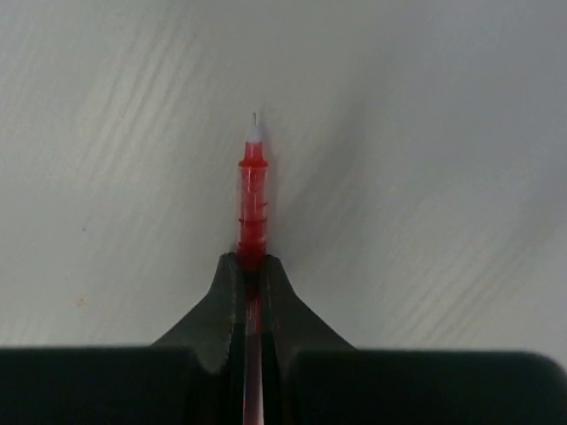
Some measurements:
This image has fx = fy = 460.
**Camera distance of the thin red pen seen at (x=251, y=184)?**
13.9 centimetres

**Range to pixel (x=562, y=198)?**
14.4 centimetres

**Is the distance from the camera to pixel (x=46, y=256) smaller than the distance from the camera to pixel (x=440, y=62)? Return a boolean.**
false

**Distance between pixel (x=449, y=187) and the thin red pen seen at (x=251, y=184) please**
6.1 centimetres

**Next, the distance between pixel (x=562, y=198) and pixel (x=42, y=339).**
18.2 centimetres

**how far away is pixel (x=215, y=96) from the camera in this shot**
13.5 centimetres

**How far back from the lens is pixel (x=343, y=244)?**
15.0 centimetres

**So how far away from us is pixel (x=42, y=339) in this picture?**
16.3 centimetres

